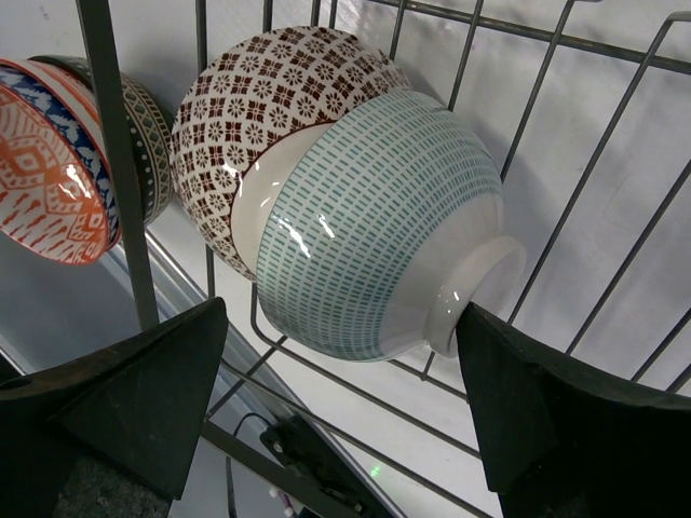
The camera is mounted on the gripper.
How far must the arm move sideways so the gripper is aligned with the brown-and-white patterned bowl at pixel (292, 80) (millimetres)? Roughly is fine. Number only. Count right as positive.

-15

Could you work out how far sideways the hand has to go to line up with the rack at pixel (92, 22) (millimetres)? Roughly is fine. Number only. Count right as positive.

-73

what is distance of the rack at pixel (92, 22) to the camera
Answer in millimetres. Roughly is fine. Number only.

126

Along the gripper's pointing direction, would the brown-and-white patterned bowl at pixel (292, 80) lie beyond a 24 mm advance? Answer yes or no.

Yes

